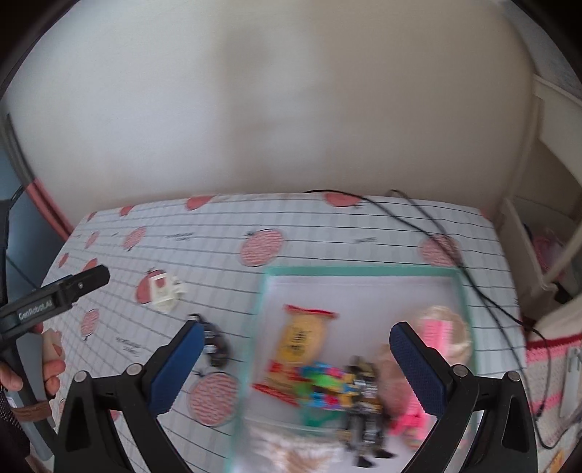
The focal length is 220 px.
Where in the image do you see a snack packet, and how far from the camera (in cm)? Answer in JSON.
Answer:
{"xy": [299, 336], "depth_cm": 20.2}

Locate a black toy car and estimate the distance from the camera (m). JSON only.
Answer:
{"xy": [215, 344], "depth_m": 0.212}

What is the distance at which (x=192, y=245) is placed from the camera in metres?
0.352

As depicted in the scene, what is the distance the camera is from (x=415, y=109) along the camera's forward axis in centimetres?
26.8

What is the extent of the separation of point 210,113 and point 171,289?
0.334 meters

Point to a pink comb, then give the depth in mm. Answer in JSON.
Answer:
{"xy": [434, 334], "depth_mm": 144}

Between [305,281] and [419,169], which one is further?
[419,169]

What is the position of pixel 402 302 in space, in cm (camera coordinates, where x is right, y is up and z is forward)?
(12.1, -5.2, 22.9)

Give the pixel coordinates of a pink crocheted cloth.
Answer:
(553, 349)

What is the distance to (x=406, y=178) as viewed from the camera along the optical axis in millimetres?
372

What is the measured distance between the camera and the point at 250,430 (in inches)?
5.52

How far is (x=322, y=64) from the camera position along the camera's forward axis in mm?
249

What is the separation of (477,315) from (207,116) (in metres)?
0.551

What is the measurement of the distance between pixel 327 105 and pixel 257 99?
122 millimetres

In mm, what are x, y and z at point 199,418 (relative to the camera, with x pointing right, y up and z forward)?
(-107, -181, 184)

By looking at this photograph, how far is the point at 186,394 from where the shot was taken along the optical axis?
0.202m

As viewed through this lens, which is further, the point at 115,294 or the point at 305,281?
the point at 115,294

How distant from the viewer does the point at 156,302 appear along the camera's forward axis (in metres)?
0.255

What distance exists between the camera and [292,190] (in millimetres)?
467

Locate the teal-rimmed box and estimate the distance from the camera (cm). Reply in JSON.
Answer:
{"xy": [254, 327], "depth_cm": 23.0}

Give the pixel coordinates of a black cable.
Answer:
(448, 243)

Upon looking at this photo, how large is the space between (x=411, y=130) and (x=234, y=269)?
368 millimetres

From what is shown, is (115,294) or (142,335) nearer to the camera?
(142,335)
